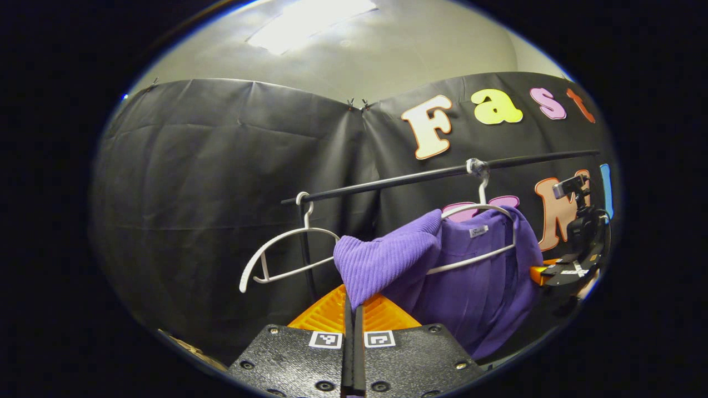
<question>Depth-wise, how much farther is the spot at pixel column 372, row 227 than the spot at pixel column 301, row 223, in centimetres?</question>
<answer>It's 42.1 centimeters deeper.</answer>
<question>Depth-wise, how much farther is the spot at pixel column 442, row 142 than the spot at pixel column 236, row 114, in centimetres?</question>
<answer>It's 18.4 centimeters deeper.</answer>
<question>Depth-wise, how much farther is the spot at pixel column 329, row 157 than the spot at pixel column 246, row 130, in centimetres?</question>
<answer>It's 25.0 centimeters deeper.</answer>
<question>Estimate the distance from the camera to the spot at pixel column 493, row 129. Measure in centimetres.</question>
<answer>About 50.4 centimeters from the camera.</answer>
